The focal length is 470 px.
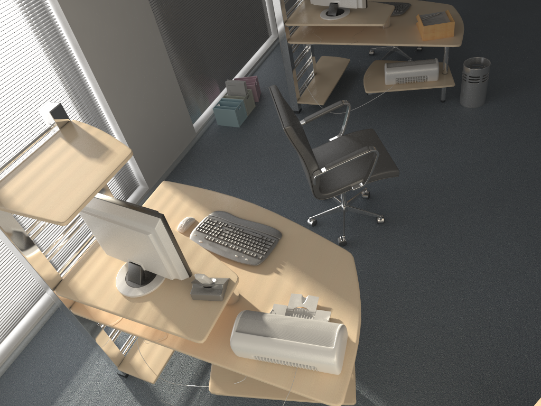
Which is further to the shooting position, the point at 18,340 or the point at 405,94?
the point at 405,94

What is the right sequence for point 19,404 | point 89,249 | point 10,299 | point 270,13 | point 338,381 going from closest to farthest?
point 338,381 → point 89,249 → point 19,404 → point 10,299 → point 270,13

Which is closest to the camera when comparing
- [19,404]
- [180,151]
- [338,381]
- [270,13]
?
[338,381]

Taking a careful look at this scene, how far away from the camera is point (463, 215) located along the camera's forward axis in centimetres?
321

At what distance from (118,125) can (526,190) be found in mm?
3002

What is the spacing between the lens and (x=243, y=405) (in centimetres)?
254

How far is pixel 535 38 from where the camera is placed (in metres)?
4.68

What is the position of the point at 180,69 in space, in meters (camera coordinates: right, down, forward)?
(-0.81, -1.21, 4.24)

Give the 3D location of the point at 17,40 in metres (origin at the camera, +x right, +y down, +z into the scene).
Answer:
(-1.53, -0.98, 2.83)

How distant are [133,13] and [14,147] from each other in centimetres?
137

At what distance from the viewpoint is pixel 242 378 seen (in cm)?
235

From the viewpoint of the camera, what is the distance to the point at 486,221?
3.14 metres

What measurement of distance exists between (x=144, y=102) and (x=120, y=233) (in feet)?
6.89

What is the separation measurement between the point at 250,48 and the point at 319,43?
1.61 meters

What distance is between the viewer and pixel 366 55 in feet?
16.6

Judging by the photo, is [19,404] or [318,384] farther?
[19,404]

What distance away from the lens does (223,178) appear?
3997 mm

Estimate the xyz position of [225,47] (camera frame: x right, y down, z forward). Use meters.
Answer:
(-0.46, -1.61, 4.85)

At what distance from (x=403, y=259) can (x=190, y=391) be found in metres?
1.54

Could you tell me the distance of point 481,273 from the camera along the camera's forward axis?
286 centimetres

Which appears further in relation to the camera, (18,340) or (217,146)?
(217,146)

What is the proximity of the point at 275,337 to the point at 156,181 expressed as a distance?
259 cm

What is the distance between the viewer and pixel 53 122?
207cm
